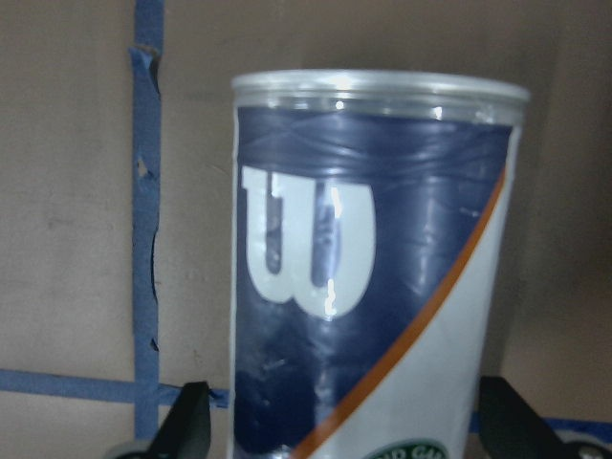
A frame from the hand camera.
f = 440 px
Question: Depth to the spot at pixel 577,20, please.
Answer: Around 15.0 centimeters.

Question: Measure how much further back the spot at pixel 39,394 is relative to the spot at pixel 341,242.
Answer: Around 8.8 centimeters.

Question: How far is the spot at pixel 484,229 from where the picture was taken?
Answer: Around 10.1 centimeters.

